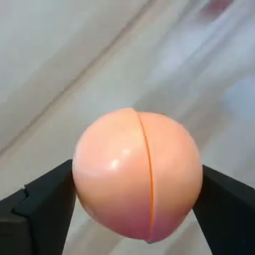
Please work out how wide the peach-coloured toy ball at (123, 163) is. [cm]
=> 4.9 cm.
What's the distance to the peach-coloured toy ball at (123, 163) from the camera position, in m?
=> 0.076 m.
